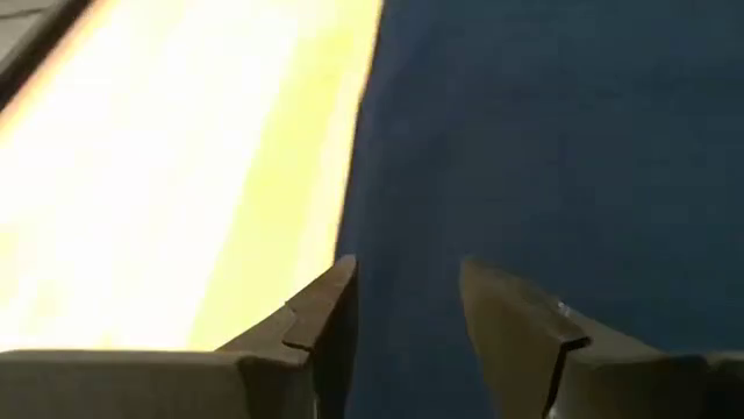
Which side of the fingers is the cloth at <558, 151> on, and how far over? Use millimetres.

83 mm right

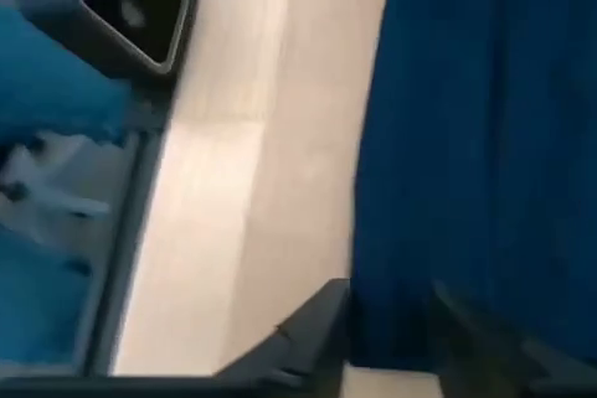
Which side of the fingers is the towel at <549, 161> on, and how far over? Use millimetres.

48 mm right

